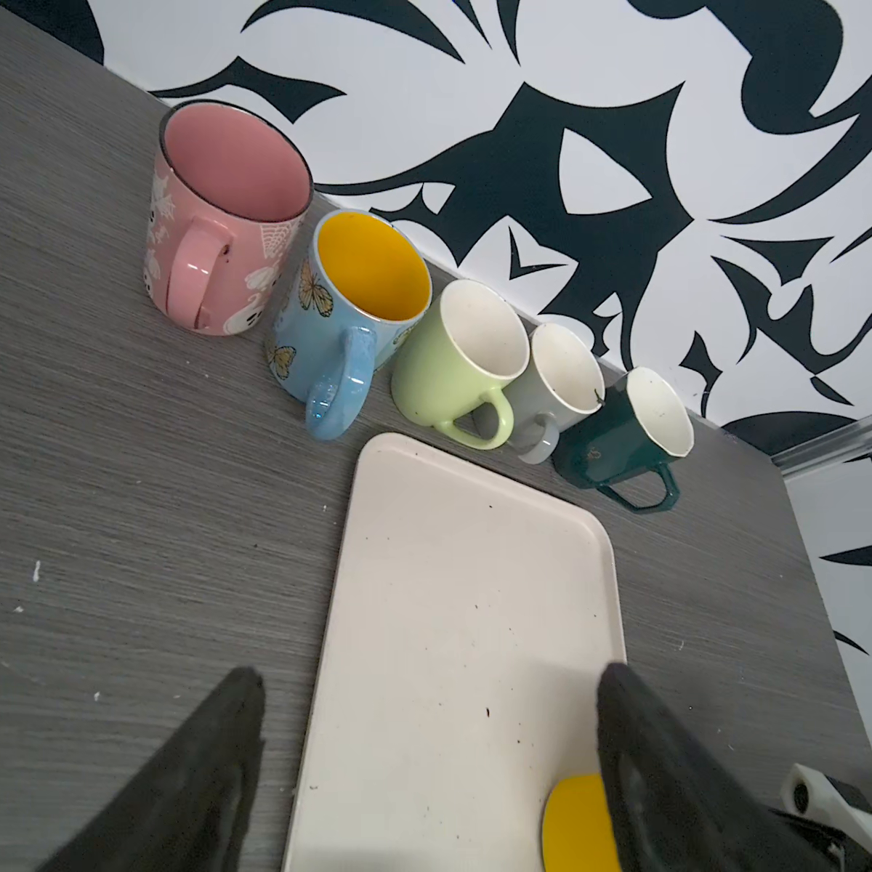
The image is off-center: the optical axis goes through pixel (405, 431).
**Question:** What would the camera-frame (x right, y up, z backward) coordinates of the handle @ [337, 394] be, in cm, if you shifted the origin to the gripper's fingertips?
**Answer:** (-5.1, 6.3, -19.5)

